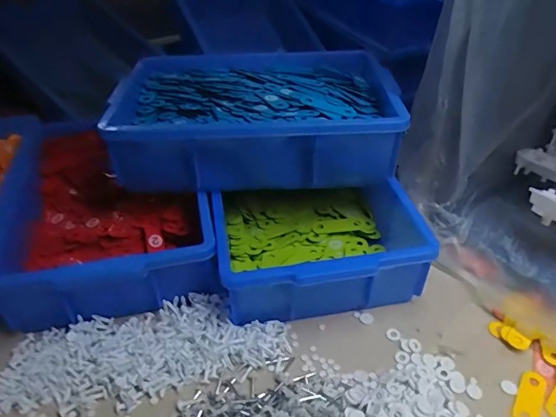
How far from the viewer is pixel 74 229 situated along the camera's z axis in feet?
1.891

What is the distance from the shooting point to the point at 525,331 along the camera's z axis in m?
0.497

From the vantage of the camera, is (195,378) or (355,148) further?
(355,148)

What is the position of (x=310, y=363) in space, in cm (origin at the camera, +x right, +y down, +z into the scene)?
(3.6, 16.9, 48.0)

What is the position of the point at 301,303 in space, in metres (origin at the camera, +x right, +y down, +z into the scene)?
(0.027, 0.108, 0.501)

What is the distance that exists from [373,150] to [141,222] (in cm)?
31.5

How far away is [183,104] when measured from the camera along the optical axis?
2.057 feet

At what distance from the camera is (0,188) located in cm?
60.5

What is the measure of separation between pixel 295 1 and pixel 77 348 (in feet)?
2.630

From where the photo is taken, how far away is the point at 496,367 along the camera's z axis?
1.550ft

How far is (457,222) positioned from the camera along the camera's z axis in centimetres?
58.3

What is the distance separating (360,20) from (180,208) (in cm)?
48.6

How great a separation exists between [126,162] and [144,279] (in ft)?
0.486

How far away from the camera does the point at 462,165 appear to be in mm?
564

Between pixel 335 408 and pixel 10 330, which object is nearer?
pixel 335 408

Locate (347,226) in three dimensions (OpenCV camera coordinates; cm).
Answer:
(9.9, 2.6, 62.6)

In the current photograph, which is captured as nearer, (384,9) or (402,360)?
(402,360)

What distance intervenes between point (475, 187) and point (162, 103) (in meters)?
0.458

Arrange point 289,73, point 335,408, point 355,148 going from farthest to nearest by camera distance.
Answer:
point 289,73 → point 355,148 → point 335,408

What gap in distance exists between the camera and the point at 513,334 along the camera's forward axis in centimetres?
49.7

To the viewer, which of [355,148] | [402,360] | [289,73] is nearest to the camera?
[402,360]

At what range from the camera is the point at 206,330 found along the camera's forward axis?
495mm

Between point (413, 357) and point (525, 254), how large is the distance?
0.209 metres
